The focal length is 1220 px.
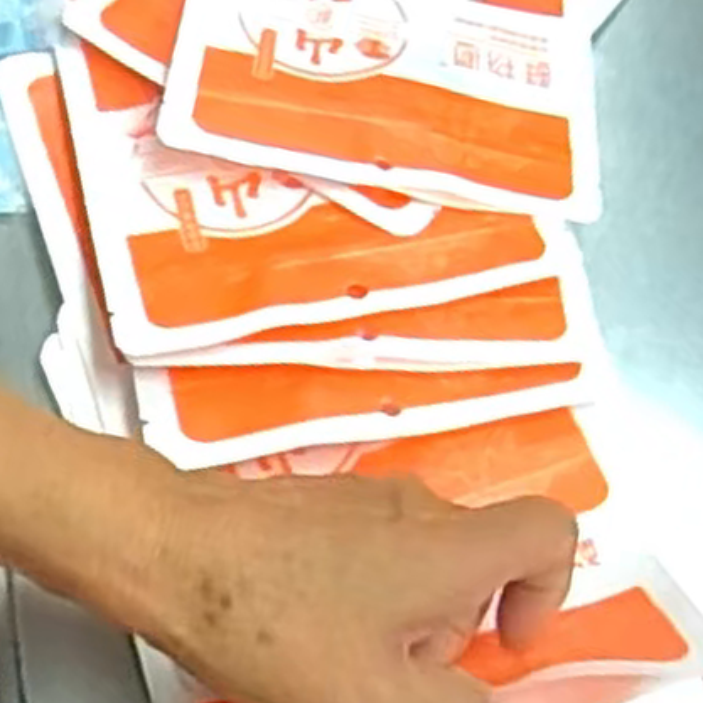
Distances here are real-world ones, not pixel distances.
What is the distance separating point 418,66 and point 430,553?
0.223 m

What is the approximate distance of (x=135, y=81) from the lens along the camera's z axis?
0.461 m

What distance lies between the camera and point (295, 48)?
0.471 meters

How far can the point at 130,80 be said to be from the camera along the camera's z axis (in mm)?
461

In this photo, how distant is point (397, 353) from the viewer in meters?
0.423

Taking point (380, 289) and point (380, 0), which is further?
point (380, 0)

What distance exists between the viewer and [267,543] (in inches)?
12.26

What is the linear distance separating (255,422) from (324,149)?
0.339 feet

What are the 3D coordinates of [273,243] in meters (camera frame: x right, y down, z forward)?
(-0.028, -0.039, 0.432)

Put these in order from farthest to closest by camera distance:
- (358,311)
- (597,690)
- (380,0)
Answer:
(380,0), (358,311), (597,690)

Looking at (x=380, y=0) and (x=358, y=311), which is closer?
(x=358, y=311)

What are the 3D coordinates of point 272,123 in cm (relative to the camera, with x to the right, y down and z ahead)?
(-2.9, -8.4, 44.3)

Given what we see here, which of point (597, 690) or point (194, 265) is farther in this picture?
point (194, 265)

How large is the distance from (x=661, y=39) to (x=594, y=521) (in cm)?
22.4

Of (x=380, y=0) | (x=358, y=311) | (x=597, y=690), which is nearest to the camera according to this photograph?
(x=597, y=690)

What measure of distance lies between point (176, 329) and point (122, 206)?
5.9 centimetres

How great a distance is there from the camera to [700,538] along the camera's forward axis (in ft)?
1.441

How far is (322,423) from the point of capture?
0.417 m

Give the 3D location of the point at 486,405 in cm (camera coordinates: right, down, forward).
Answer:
(4.7, 1.8, 43.3)

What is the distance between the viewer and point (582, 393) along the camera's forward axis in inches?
17.27

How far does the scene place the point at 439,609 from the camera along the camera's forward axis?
32.8 centimetres

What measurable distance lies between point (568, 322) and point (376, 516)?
0.140 meters

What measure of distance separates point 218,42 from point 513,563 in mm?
236
